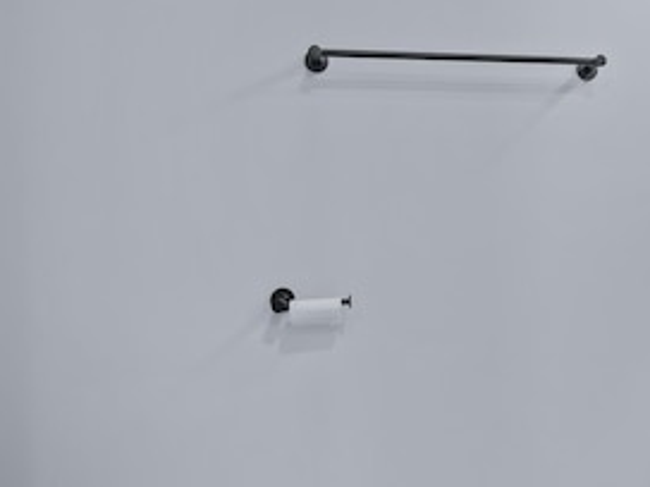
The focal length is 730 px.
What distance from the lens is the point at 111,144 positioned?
1.50 metres

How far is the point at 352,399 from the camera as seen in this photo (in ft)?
5.06

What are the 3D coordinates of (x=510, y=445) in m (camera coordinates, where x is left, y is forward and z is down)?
(-0.40, 1.55, 0.43)

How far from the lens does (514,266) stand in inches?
60.0

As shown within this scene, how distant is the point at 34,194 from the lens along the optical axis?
151 centimetres

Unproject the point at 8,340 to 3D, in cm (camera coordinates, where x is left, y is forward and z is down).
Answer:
(59, 153, 18)

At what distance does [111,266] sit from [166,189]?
18 centimetres

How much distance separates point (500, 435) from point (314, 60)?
2.89 feet

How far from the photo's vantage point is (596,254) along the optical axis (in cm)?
153

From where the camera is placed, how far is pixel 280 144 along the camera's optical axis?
4.92 ft

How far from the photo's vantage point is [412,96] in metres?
1.50

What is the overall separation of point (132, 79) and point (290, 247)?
0.45m

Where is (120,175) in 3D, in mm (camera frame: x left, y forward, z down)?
(388, 1502, -137)

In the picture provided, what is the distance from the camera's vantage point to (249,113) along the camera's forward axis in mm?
1493

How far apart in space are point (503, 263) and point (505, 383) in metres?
0.26

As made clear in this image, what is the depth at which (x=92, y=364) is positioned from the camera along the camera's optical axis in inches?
60.2

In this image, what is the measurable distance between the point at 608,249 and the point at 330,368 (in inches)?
25.5

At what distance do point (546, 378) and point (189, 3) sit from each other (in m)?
1.07
